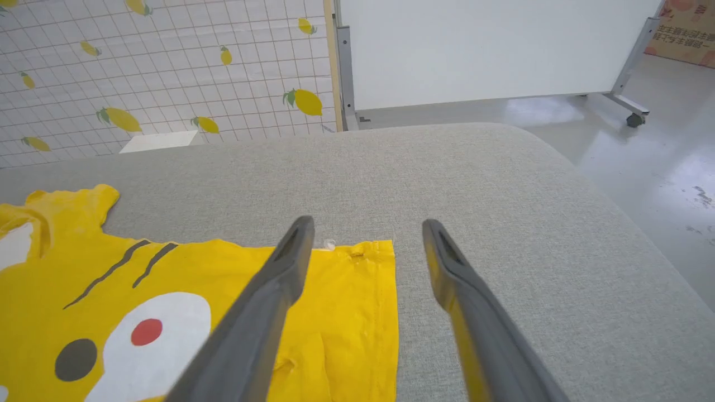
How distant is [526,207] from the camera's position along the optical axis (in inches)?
11.65

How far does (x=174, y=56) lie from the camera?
74.0 cm

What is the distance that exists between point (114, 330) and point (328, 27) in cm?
78.4

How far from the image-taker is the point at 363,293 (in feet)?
0.721

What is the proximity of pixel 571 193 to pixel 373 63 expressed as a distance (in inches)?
32.45

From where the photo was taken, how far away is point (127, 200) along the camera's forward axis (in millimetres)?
314

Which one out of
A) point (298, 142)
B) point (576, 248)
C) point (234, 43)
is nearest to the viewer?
point (576, 248)

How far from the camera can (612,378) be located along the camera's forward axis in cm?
17.8

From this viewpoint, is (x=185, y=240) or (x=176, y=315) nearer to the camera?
(x=176, y=315)

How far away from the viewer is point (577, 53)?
39.69 inches

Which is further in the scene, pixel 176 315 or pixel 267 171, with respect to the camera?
pixel 267 171

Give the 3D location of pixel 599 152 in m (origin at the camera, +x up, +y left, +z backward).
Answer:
(0.175, -0.867, -0.960)

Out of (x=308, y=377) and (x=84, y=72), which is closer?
(x=308, y=377)

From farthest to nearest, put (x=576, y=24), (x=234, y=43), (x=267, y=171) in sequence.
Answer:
(x=576, y=24) > (x=234, y=43) > (x=267, y=171)

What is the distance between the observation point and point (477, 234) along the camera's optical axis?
0.875 ft

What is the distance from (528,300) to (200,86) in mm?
936

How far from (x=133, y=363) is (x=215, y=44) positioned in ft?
2.614

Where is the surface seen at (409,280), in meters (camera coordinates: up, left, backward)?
(-0.066, -0.044, -0.231)

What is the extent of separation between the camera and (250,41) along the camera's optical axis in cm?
73.5

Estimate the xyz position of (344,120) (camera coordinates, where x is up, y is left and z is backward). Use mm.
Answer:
(307, 48, -1052)

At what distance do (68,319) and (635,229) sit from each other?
53.8 cm

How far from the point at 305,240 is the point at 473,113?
1.227 m

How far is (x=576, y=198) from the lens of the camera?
12.34 inches
